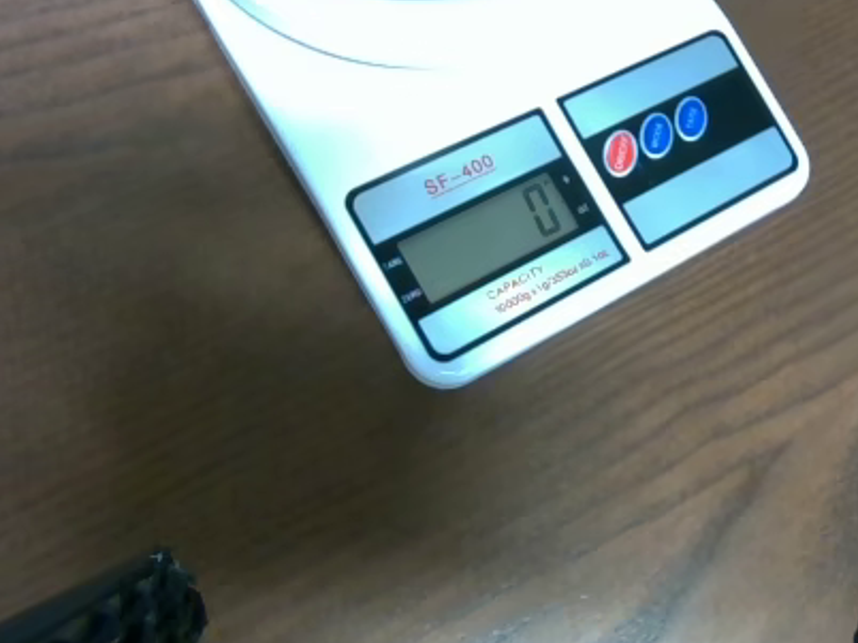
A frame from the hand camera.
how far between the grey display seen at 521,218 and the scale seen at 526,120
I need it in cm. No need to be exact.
3 centimetres
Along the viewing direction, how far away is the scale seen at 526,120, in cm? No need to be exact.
21 centimetres
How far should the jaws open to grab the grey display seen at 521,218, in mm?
20 millimetres
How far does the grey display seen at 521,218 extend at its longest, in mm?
50 millimetres
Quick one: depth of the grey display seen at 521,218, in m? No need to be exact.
0.21 metres
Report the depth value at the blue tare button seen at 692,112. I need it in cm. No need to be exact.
23 centimetres
